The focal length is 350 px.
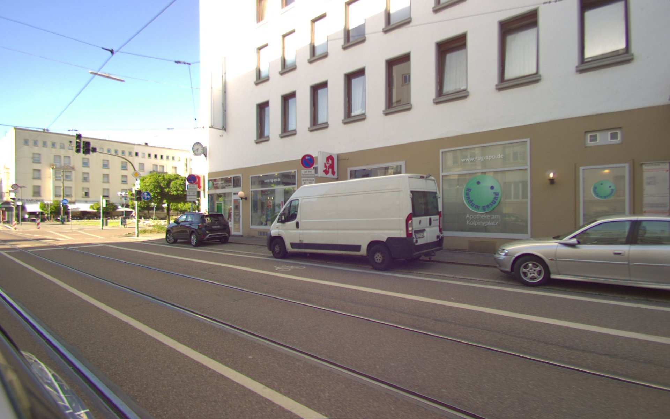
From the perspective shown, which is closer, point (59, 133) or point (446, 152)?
point (446, 152)

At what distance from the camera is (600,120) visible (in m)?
9.31

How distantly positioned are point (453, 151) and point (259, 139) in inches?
440

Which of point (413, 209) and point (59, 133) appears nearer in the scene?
point (413, 209)

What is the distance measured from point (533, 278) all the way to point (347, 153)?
362 inches

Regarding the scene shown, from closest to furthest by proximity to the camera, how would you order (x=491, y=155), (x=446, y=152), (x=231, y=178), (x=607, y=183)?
(x=607, y=183) < (x=491, y=155) < (x=446, y=152) < (x=231, y=178)

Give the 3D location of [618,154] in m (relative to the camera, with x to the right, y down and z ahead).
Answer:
(7.53, -1.37, 9.08)

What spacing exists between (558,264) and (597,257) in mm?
642

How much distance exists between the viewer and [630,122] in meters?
8.94

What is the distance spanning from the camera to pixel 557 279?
7.22 meters

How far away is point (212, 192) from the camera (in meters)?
22.3

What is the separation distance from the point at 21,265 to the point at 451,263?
1288 centimetres

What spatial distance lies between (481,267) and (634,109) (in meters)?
5.43

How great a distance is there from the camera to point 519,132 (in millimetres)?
10596

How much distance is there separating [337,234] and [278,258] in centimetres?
273

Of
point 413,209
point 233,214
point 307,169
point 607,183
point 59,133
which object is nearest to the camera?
point 413,209

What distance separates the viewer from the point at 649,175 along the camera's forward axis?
868cm

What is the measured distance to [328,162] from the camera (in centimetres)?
1481

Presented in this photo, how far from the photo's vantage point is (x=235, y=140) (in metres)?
20.7

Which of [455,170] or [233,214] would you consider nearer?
[455,170]

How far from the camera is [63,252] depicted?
1463cm

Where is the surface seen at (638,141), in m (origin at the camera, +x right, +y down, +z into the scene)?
(7.83, -1.64, 8.84)

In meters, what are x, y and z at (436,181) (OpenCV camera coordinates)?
(3.06, -0.76, 10.01)
